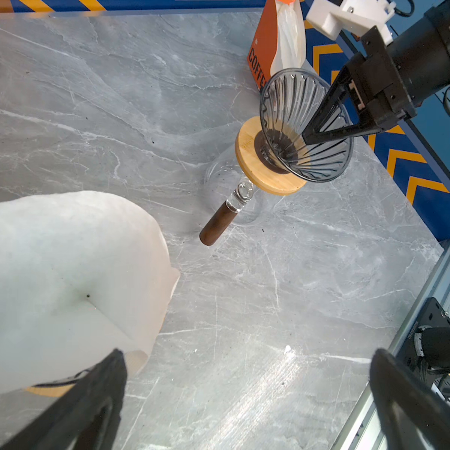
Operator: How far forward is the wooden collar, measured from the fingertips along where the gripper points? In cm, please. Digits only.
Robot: 21.2
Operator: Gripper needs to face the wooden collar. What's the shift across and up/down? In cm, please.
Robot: 2.3 to the right; 0.7 up
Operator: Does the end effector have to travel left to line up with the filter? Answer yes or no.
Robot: Yes.
